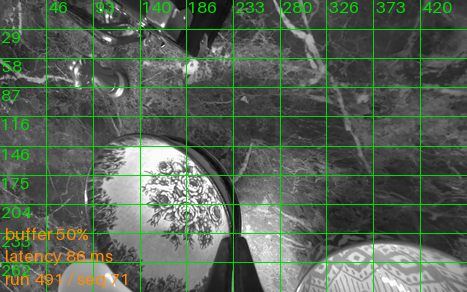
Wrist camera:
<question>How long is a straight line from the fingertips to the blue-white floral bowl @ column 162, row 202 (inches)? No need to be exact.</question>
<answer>3 in.</answer>
